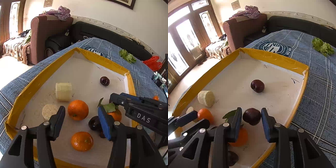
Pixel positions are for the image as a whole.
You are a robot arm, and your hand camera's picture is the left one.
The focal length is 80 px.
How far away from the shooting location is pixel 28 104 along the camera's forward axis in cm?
12.3

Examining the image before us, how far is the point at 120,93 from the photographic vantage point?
0.225m

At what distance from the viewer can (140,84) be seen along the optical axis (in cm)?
30.1

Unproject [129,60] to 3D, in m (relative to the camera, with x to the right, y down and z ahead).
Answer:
(0.320, -0.166, 0.474)

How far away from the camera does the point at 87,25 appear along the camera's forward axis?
1.246 m

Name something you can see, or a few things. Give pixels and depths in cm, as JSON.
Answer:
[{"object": "big orange", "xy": [78, 109], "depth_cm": 12.2}, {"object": "yellow-rimmed tray", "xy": [129, 82], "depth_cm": 23.6}]

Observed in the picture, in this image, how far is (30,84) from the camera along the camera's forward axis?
11.8cm

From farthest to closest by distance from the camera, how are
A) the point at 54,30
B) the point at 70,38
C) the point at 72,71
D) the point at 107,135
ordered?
1. the point at 70,38
2. the point at 54,30
3. the point at 72,71
4. the point at 107,135

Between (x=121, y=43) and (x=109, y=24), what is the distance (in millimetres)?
491

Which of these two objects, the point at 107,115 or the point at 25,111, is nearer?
the point at 107,115

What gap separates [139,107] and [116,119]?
0.207 ft

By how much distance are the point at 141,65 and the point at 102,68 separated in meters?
0.478

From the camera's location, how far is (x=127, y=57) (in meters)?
0.482

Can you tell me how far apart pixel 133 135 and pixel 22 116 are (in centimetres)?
17.0

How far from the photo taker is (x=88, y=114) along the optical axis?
154 millimetres

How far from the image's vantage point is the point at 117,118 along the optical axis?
0.440 feet

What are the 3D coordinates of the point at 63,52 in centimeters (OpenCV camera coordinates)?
(-8.2, -13.4, 30.7)

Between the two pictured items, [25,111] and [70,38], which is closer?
[25,111]
